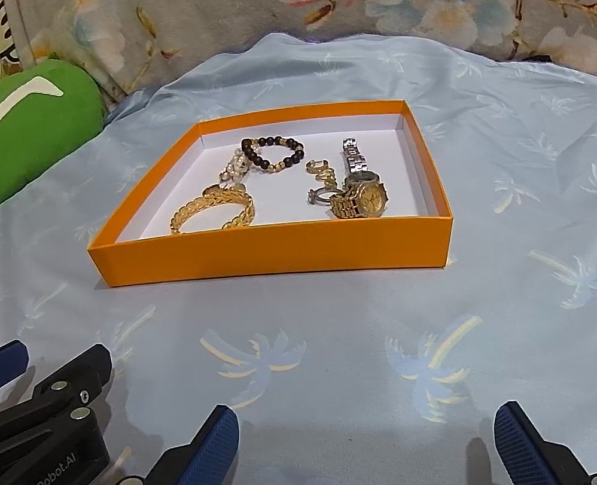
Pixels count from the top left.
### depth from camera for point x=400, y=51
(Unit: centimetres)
43.9

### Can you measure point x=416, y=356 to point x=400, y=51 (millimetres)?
436

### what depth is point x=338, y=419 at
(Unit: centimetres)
12.5

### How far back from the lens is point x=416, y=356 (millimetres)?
141

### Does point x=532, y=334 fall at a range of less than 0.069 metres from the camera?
no

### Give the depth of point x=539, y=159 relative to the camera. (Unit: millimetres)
270

